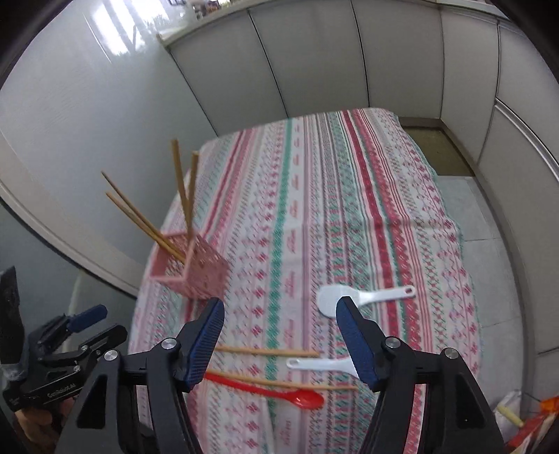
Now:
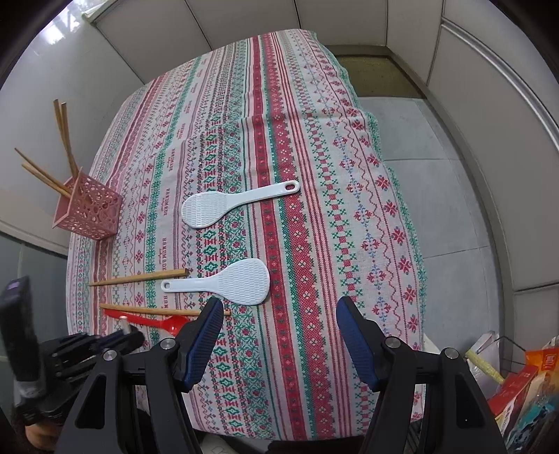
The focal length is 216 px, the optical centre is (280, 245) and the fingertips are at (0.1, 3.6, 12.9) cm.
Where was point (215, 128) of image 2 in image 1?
[338, 220]
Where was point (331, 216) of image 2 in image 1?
[435, 315]
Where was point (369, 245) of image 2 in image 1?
[456, 336]
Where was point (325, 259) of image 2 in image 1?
[429, 347]
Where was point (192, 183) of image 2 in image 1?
[321, 273]
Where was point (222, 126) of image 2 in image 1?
[345, 220]
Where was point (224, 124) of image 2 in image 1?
[346, 218]
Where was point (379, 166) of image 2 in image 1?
[466, 276]
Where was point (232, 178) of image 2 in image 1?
[361, 276]
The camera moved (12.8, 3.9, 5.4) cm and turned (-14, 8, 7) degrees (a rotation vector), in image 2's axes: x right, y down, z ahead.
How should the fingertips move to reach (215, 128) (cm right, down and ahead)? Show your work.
Same point in image 1: (338, 220)
Lens distortion: too large to triangulate
Estimated depth ≈ 26.2 cm
Right of the camera ≈ -9.2 cm
Down from the camera ≈ -16.6 cm
From the fingertips = (right, down, depth) − fingertips = (-9.2, -16.6, 26.2) − (0.1, 3.6, 12.9) = (-9.3, -20.2, 13.3) cm
Would closing now pinch that exact spot? no
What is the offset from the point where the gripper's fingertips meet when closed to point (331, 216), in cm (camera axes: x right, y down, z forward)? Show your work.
Same point in image 1: (435, 315)
Lens distortion: too large to triangulate
Estimated depth ≈ 20.6 cm
Right of the camera ≈ 5.0 cm
Down from the camera ≈ -2.9 cm
From the fingertips = (right, down, depth) − fingertips = (5.0, -2.9, 20.6) − (0.1, 3.6, 12.9) = (4.9, -6.5, 7.7) cm
Would closing now pinch that exact spot? no
